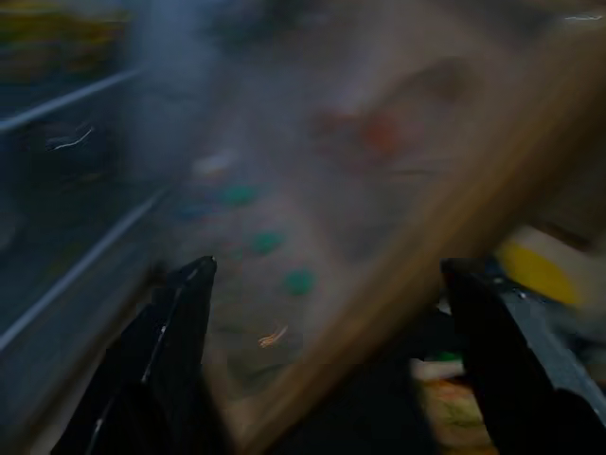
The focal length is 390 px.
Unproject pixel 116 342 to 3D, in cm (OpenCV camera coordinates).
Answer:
(-3.7, 2.3, 7.5)

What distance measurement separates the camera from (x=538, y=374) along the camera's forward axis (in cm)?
6.6

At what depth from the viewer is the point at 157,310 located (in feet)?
0.261

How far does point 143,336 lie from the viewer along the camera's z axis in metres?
0.073

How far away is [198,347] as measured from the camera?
9.2 cm

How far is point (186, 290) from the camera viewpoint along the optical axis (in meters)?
0.088

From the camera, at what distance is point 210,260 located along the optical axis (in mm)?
112

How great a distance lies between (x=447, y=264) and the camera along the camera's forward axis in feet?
0.348

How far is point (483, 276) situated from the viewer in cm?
8.8

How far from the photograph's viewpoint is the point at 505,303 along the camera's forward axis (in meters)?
0.079
